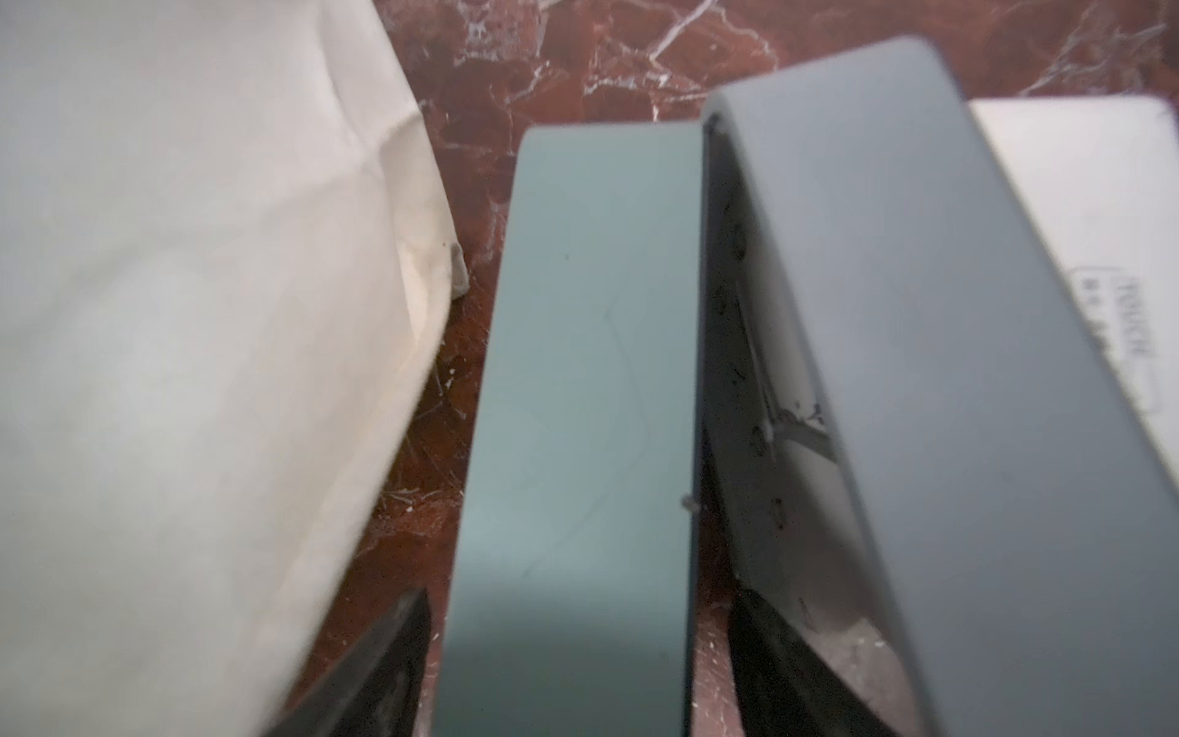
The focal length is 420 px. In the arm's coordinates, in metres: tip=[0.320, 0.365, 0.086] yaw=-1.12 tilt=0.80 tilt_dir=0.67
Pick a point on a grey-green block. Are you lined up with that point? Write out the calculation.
Grey-green block: at (587, 318)
Going straight down, the gripper lands at: (578, 607)
Error right in the image: about 0.007 m
Error up in the image: about 0.054 m
Image right, in the arm's axes = (cos(yaw), sin(yaw)) = (cos(-1.12), sin(-1.12)) = (0.436, -0.900)
Image up, in the arm's axes = (-sin(yaw), cos(yaw)) = (0.900, 0.436)
Move = error right * image right + error up * image up = 0.007 * (0.436, -0.900) + 0.054 * (0.900, 0.436) = (0.052, 0.017) m
New position = tip + move = (0.320, 0.365) + (0.052, 0.017) = (0.372, 0.382) m
Distance to move = sqrt(0.052^2 + 0.017^2) = 0.055 m
Lined up (within 0.02 m)? 0.055 >= 0.02, so no
